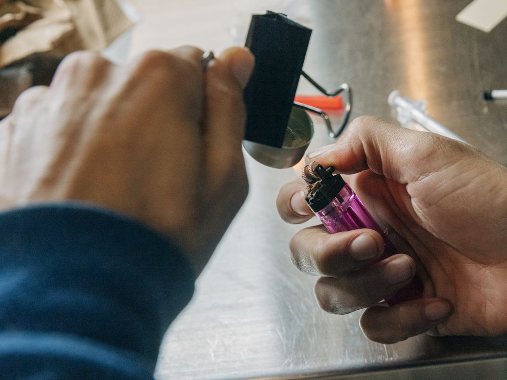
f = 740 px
[request] What is the length of the pink lighter @ (349, 217) at its widest or tallest, whichever is longer (inches)? Answer in a sentence.
[reply] I'd put the pink lighter @ (349, 217) at 3.0 in.
[request] Actual length of the black rectangular object @ (273, 76), please. Measure in inches. Tell me briefly.
[reply] About 2.1 in.
[request] Say which is nearer to the lens: the syringe @ (417, 115) or the black rectangular object @ (273, 76). Tell me briefly.
[reply] Closer: the black rectangular object
[request] Kindly provide the distance between the pink lighter @ (349, 217) and the syringe @ (417, 115). Measure in inches. Tell me briefly.
[reply] Around 5.1 in.
